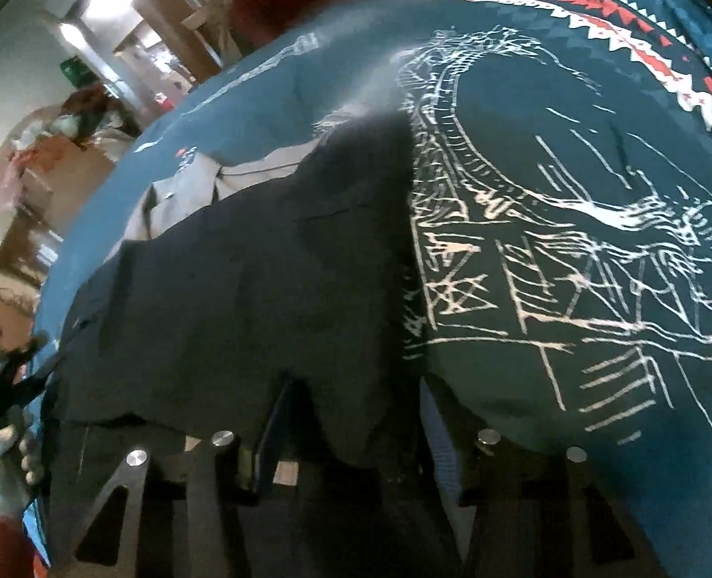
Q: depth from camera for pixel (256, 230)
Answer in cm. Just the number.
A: 17.0
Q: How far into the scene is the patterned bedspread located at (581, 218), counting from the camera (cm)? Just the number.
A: 8.8
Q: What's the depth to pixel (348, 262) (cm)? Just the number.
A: 13.4
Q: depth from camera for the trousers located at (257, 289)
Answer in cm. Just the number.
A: 15.0
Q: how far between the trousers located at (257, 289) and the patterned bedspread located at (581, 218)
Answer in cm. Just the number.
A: 14.8
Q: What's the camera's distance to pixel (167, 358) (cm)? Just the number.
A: 15.3
